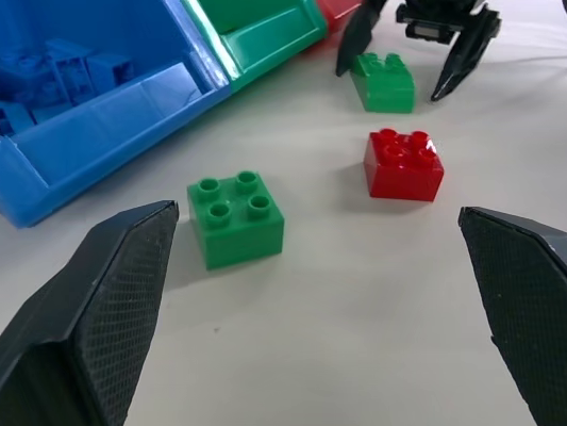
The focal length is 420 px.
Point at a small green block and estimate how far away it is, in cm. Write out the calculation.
Pixel: (234, 217)
Edges: (228, 178), (249, 260)
Size in pixels = sqrt((249 - 228)^2 + (260 - 178)^2) = 85 px
Real size: about 3.5 cm
Depth = focal length * real size / size in pixels = 420 * 3.5 / 85 = 17.3 cm
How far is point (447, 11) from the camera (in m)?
0.305
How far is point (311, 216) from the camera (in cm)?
19.0
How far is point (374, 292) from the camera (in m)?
0.159
